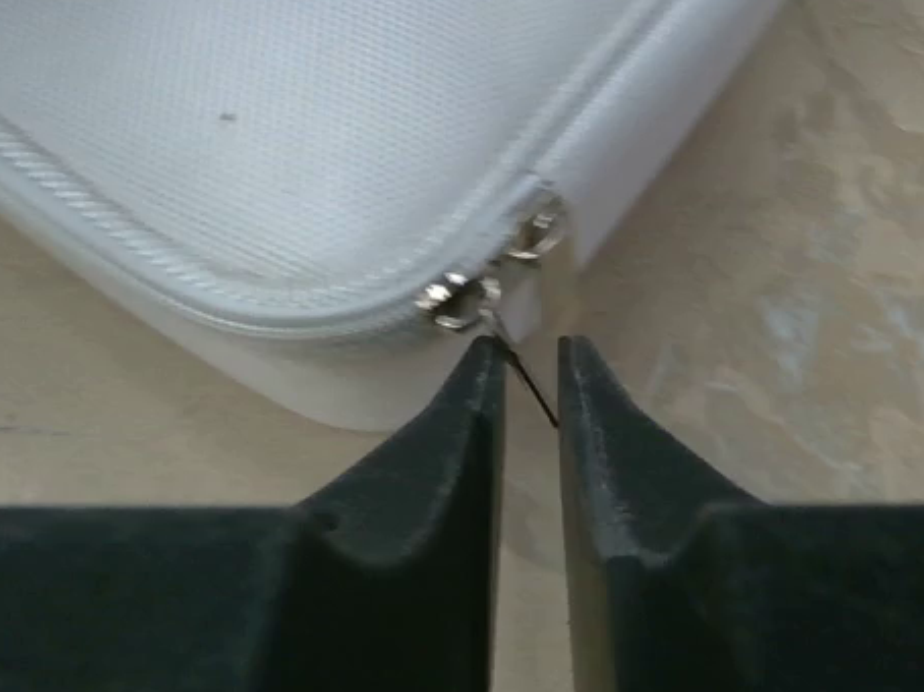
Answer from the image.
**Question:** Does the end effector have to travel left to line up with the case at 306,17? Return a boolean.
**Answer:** true

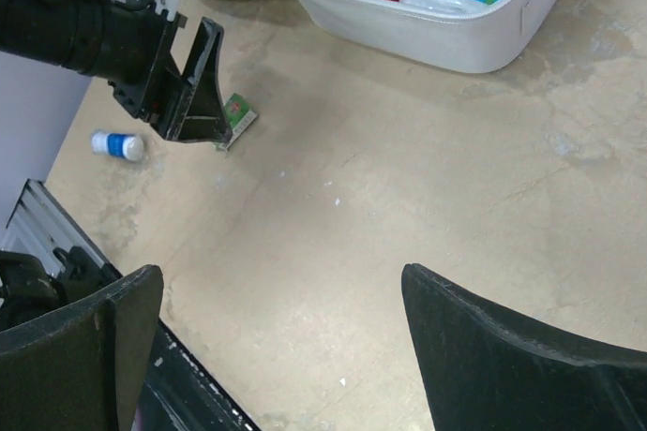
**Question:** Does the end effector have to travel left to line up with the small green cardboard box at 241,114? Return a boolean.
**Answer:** true

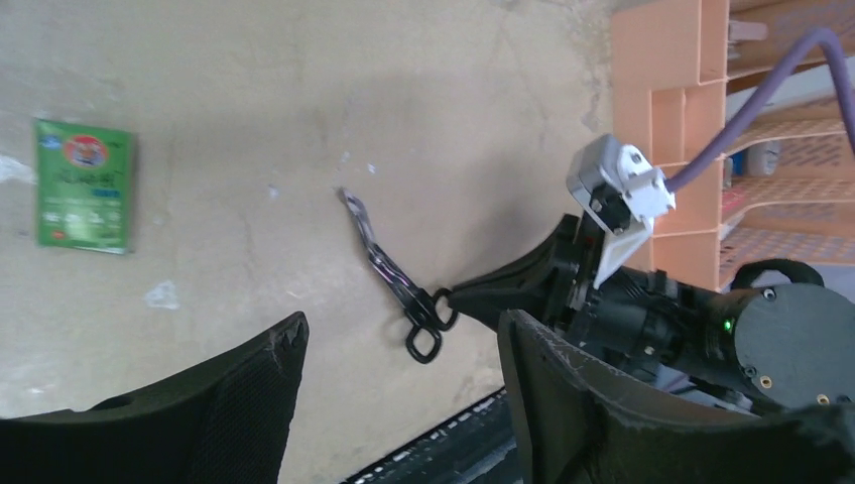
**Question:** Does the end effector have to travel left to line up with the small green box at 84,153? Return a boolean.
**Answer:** true

